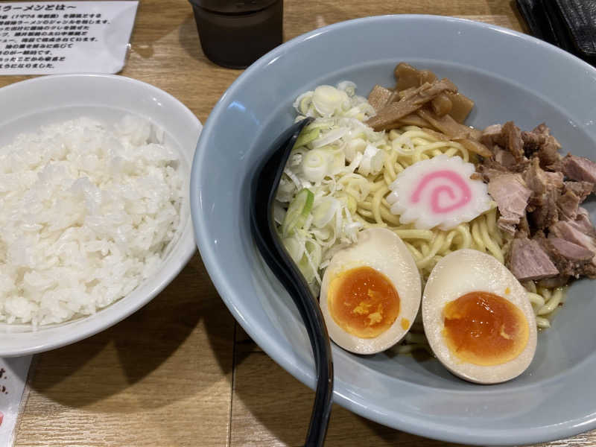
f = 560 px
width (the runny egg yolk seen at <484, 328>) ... 1.3 inches
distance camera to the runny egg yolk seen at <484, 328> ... 8.6 inches
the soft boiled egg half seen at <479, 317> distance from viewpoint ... 8.6 inches
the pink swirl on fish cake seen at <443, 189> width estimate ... 1.0 inches
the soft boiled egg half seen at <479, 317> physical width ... 1.7 inches
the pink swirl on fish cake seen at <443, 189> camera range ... 9.9 inches
